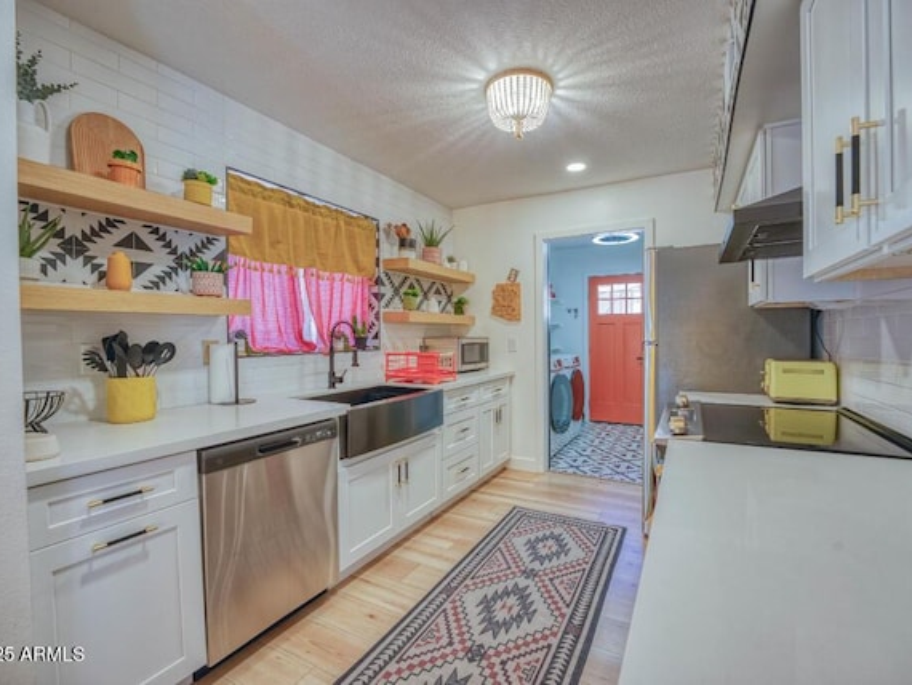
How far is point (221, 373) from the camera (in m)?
2.027
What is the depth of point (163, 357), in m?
1.817
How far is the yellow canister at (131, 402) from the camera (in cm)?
162.7
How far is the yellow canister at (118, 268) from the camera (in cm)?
160.8
